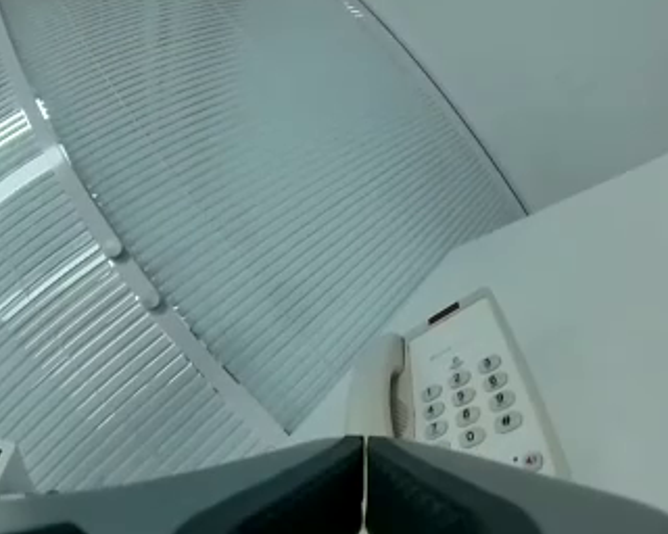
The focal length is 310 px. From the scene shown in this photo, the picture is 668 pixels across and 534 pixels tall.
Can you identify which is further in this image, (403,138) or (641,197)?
(403,138)

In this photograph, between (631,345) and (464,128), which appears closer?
(631,345)

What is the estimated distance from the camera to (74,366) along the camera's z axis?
435 millimetres

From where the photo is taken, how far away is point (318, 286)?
0.659 metres

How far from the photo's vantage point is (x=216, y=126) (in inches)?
26.02

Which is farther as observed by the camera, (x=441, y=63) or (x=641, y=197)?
(x=441, y=63)

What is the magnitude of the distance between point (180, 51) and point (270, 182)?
43.4 centimetres

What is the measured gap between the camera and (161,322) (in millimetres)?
490

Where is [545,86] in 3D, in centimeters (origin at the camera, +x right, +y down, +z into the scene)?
(68.0, -59.9, 81.7)

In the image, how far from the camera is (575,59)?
710mm

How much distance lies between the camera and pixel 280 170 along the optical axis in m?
0.700

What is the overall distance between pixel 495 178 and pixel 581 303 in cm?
94.5

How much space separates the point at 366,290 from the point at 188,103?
0.590 metres

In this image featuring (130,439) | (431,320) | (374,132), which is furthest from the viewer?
(374,132)

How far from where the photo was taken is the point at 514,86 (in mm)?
885

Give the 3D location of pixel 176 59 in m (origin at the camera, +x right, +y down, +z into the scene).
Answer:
(-0.395, -0.508, 0.662)

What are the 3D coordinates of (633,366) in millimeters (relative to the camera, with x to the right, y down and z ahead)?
(232, 78, 178)

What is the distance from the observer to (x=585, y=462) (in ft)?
0.498

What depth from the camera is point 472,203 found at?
0.974 meters

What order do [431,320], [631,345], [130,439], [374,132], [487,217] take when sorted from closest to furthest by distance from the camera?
[631,345], [431,320], [130,439], [374,132], [487,217]

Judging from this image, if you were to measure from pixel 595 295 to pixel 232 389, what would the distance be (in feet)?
1.806

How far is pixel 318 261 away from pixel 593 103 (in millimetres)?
992
